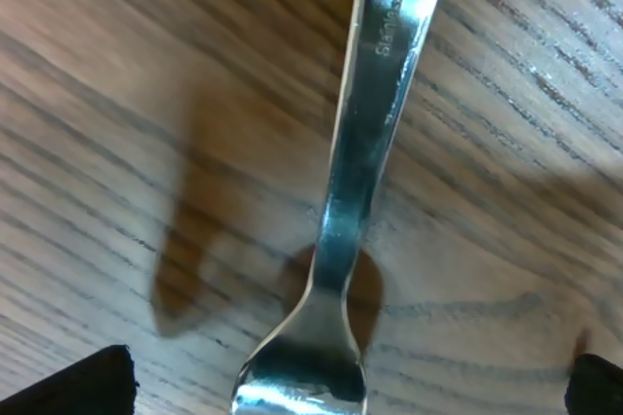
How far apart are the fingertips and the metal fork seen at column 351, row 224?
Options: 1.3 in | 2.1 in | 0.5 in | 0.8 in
1.3 in
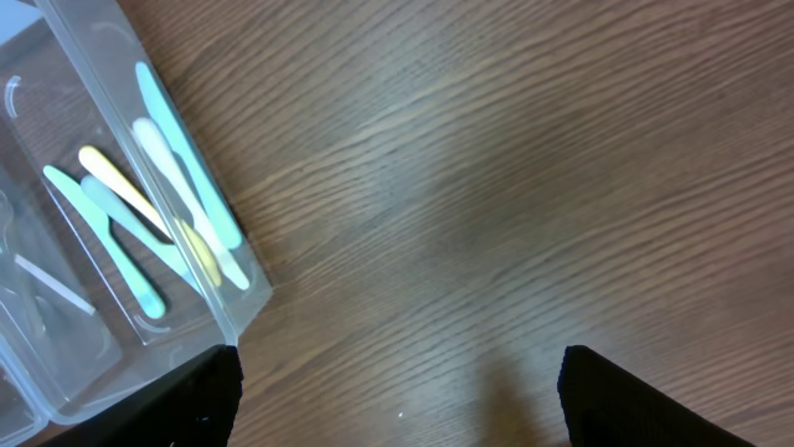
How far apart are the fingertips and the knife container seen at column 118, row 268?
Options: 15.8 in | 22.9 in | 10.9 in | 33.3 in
15.8 in
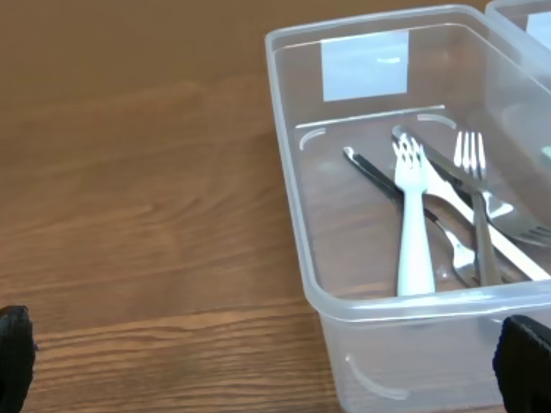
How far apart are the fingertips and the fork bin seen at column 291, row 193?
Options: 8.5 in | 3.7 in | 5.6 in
5.6 in
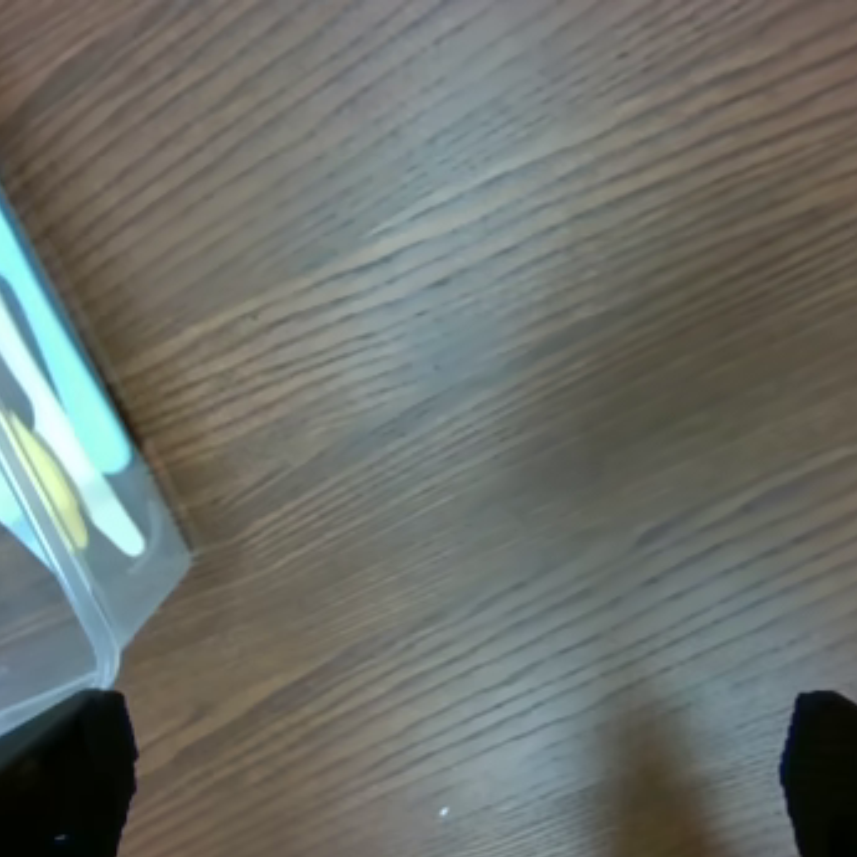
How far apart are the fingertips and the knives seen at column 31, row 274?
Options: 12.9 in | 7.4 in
12.9 in
